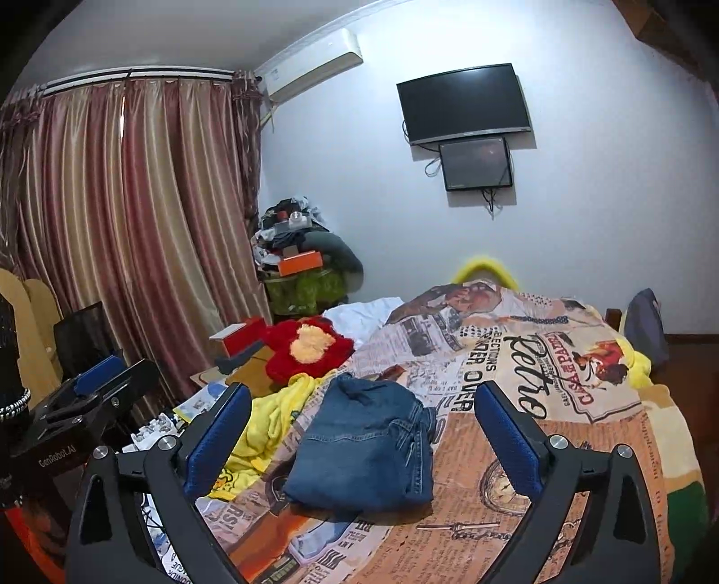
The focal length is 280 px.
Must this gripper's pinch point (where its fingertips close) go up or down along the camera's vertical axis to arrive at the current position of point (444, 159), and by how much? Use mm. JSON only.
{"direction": "up", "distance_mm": 861}

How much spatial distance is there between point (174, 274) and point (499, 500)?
1.901m

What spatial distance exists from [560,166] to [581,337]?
1137mm

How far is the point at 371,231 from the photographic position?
190.0cm

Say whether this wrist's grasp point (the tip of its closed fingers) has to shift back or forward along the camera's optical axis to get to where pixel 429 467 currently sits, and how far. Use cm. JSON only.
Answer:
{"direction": "forward", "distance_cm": 19.8}

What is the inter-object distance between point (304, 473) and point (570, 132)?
1843 millimetres

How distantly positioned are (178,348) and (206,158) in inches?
53.46

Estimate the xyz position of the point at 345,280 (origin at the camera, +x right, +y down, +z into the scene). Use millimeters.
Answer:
(-136, -179, 2120)

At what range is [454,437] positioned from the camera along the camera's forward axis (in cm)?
42.0

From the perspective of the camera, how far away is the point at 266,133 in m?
2.026

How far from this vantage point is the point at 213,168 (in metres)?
1.647

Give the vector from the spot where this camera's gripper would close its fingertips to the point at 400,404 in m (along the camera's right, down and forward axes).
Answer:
(0.060, 0.130, 0.300)

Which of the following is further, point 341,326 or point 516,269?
point 516,269

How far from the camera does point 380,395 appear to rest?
0.475 m

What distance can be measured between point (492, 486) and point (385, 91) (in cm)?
200.2

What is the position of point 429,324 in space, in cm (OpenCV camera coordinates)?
(20.8, 6.7, 85.1)

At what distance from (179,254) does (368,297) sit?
1.413 m

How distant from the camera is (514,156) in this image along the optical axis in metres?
1.233

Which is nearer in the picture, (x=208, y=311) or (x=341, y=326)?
(x=341, y=326)

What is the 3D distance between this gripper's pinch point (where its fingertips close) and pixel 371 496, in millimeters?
265

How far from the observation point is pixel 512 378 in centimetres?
48.3

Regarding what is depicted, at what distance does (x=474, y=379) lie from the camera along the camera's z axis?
53.6 cm

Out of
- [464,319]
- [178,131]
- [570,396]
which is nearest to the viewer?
[570,396]

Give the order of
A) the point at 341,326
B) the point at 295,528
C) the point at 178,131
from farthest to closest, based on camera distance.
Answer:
1. the point at 178,131
2. the point at 341,326
3. the point at 295,528

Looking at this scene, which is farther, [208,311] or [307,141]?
[307,141]

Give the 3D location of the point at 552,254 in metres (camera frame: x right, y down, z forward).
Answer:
(1.107, -0.283, 1.326)

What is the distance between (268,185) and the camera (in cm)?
222.2
